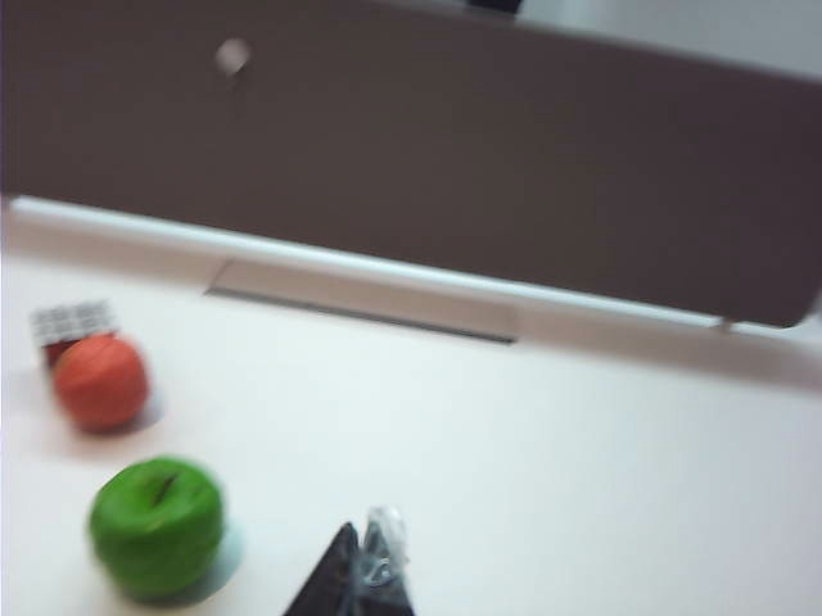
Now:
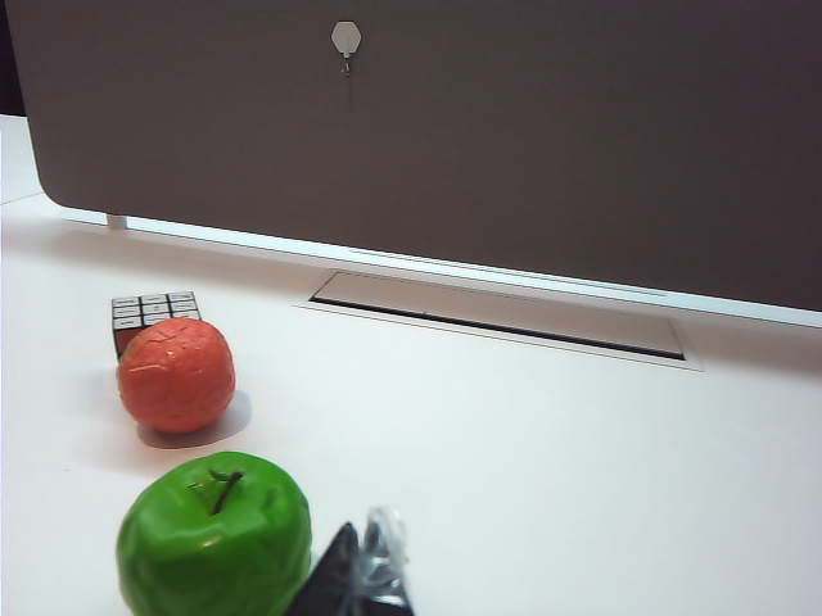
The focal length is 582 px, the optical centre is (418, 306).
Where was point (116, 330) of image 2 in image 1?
[43, 346]
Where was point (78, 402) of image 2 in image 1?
[11, 402]
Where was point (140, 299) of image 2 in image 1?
[59, 313]
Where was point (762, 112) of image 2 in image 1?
[582, 147]
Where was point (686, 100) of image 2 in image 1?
[526, 134]
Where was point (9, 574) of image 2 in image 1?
out of view
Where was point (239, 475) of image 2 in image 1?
[173, 476]
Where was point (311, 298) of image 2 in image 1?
[208, 289]
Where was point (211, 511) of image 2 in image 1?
[154, 502]
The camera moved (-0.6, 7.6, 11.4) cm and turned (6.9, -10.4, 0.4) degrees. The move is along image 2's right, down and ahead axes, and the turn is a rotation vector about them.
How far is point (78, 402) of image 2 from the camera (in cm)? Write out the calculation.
Same point in image 1: (11, 402)
Lens distortion: small
Corrected for the turn = (11, 402) rotated by (-6.9, 10.4, -0.4) degrees = (145, 465)
Shift in x = 145 - 78 = 67 px
Pixels from centre = 145 - 418 = -273 px
Depth = (focal length * move right - pixels from centre * move ahead) / shift = (582 * (-0.6) - (-273) * 11.4) / 67 = (-349.2 - (-3112.2)) / 67 = 2763 / 67 = 41.2 cm
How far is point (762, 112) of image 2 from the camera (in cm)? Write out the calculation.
Same point in image 1: (582, 147)
Lens distortion: small
Corrected for the turn = (582, 147) rotated by (-6.9, 10.4, -0.4) degrees = (697, 210)
Shift in y = 210 - 112 = 98 px
Pixels from centre = 210 - 306 = -96 px
Depth = (focal length * move down - pixels from centre * move ahead) / shift = (582 * 7.6 - (-96) * 11.4) / 98 = (4423.2 - (-1094.4)) / 98 = 5517.6 / 98 = 56.3 cm
